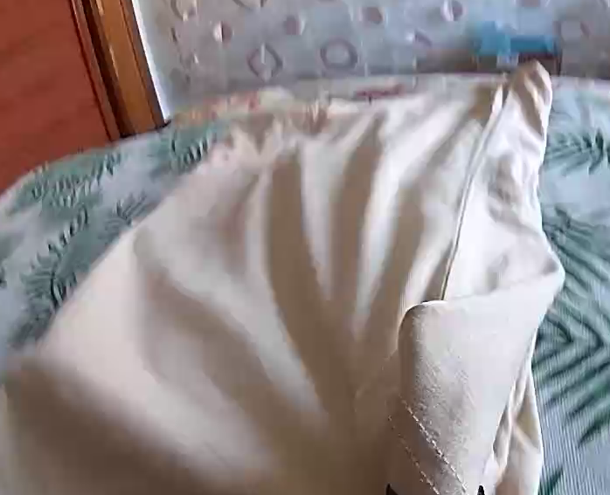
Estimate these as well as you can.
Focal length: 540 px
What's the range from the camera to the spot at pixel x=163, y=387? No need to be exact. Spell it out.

one hundred eighty-four millimetres

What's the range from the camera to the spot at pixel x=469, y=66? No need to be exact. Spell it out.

one thousand nine hundred fifty-seven millimetres

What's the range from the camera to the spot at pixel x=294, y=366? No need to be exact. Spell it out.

one hundred seventy-six millimetres

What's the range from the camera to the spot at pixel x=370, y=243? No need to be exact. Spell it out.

two hundred fourteen millimetres

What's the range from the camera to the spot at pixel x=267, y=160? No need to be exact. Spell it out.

three hundred forty-seven millimetres

